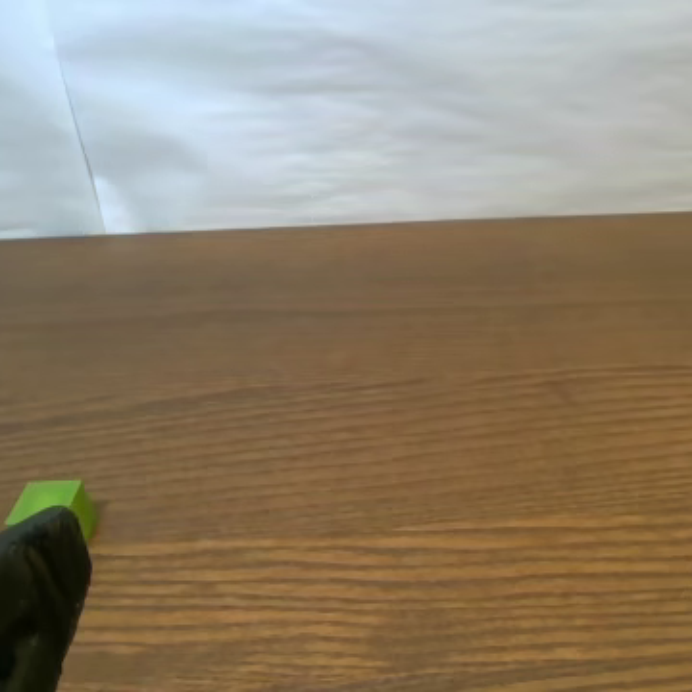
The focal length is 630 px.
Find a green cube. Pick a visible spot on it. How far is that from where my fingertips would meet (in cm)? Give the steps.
Where the fingertips would meet: at (391, 546), depth ≈ 9.9 cm
Green cube: at (49, 493), depth ≈ 30.5 cm
Ahead = object depth - fingertip depth = 30.5 - 9.9 = 20.6 cm
Right of the fingertips ≈ -16.6 cm
Down from the fingertips ≈ 3.8 cm
Distance = sqrt(ahead^2 + right^2 + down^2) = sqrt(20.6^2 + (-16.6)^2 + 3.8^2) = 26.7 cm
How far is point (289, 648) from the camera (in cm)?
26.1
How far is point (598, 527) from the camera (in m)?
0.311
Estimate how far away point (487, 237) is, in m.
0.598
